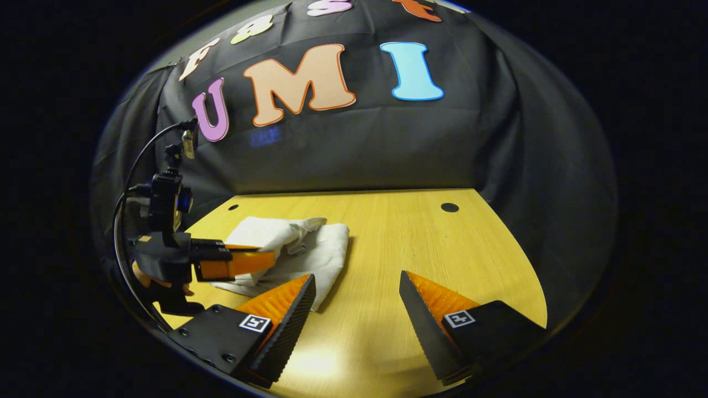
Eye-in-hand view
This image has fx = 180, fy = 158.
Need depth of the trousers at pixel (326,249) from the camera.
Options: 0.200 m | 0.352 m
0.352 m
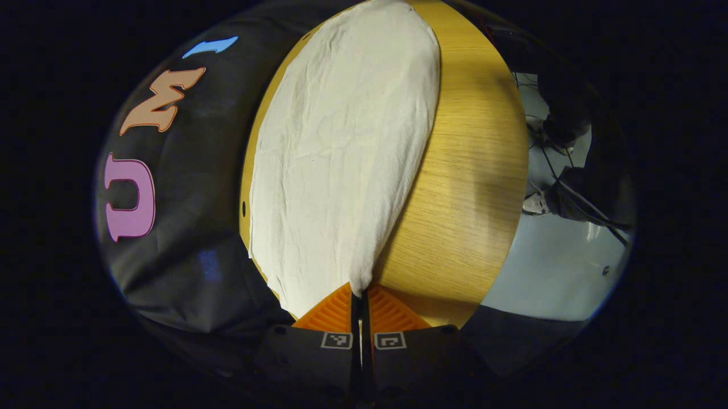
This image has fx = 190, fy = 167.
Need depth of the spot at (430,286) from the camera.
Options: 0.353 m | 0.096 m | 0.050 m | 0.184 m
0.096 m
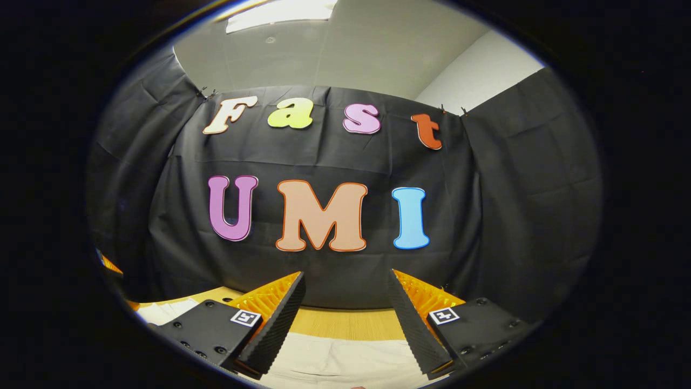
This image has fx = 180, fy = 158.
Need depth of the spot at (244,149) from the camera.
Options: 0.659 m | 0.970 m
0.659 m
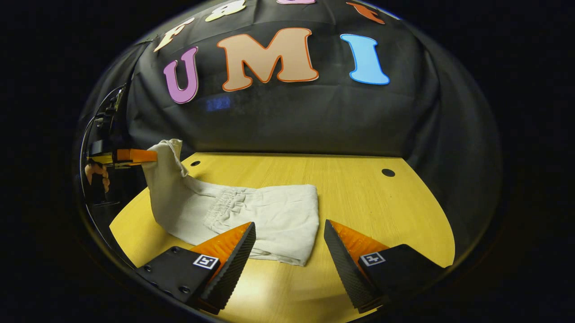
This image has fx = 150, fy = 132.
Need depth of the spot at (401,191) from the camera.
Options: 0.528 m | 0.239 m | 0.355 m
0.355 m
